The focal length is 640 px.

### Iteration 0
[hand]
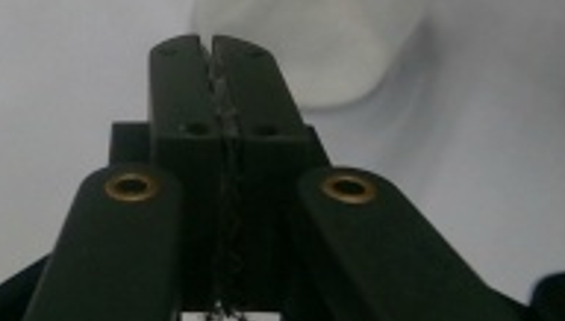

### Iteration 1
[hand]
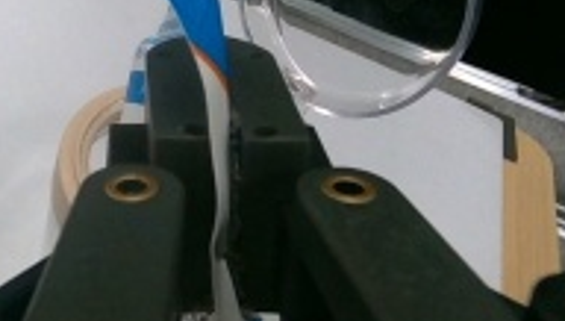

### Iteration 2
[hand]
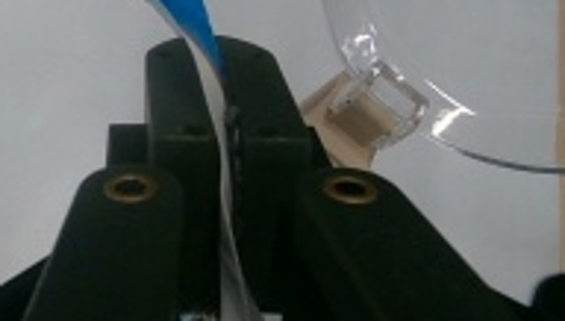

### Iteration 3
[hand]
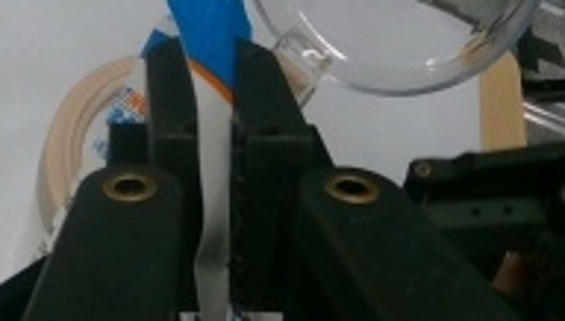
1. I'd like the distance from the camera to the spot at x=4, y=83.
approx. 27 cm
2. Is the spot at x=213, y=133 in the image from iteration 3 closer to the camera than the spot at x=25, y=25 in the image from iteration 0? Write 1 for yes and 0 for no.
1
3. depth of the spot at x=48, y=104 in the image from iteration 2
approx. 23 cm
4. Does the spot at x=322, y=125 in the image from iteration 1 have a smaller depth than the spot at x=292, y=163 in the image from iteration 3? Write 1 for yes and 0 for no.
0
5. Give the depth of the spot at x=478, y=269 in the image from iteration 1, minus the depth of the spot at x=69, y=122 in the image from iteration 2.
13 cm
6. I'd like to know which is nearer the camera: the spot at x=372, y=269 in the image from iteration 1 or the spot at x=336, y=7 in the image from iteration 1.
the spot at x=372, y=269 in the image from iteration 1
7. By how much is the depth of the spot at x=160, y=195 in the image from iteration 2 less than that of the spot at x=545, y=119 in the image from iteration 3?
137 cm
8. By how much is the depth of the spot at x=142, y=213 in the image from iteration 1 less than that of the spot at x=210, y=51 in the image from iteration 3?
4 cm
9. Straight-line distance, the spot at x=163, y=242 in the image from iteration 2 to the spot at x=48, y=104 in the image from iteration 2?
approx. 18 cm
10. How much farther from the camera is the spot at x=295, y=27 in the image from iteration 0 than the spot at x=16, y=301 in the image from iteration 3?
14 cm
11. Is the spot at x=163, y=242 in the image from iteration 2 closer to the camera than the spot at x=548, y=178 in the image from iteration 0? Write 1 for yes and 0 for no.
1
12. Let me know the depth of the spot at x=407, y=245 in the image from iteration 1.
approx. 7 cm
